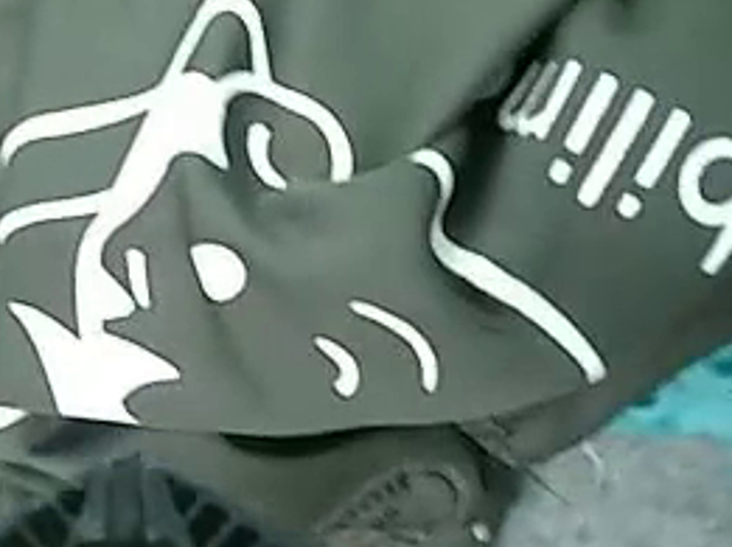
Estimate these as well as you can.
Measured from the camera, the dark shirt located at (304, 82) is 21.0 centimeters away.
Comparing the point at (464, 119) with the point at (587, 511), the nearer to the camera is the point at (464, 119).
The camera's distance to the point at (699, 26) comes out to 19.9 centimeters.
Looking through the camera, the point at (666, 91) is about 19.5 centimeters away.
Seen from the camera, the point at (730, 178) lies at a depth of 19.6 centimeters.
